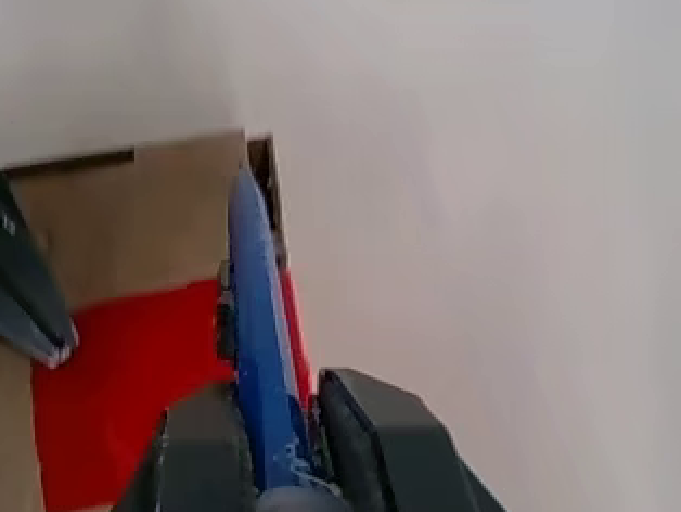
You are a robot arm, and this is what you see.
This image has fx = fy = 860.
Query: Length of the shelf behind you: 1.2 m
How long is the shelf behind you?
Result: The shelf behind me is 1.2 m long.
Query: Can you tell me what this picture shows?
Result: It shows a long blue object between my dark gripper fingers, above an open cardboard box with a bright red area inside, next to a pale surface.
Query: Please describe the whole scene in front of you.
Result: My dark gripper fingers reach in from the bottom, with a long, tapering blue object between them. Behind it on the left is a brown cardboard box with a red area inside, and a dark, pointed object comes in from the left edge. The rest of the view is a plain, pale surface.
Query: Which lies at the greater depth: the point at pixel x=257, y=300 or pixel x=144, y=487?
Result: point at pixel x=257, y=300
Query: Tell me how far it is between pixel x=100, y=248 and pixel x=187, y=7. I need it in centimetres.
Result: 13.9
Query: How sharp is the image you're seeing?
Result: It's rather soft and blurry, with little fine detail.
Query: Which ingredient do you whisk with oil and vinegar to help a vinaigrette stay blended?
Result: Mustard
